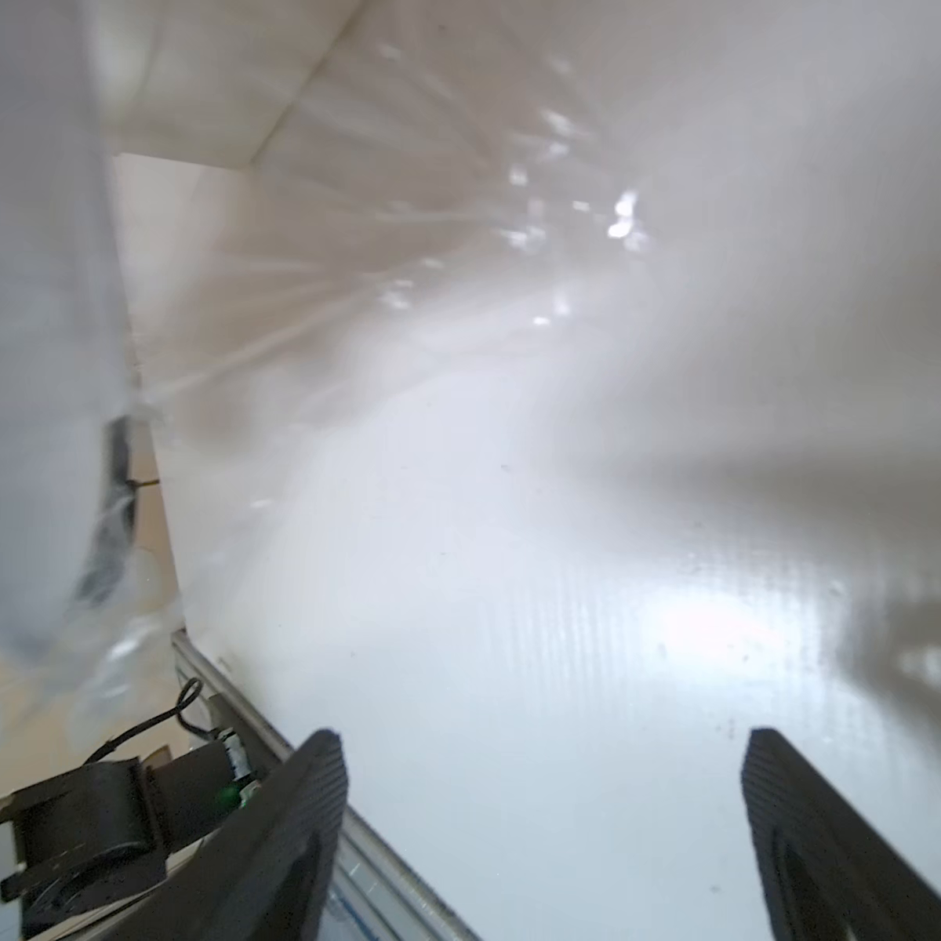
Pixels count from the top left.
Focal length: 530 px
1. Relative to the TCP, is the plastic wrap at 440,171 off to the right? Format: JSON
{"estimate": false}
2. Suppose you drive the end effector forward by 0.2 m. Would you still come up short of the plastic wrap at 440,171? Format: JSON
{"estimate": false}
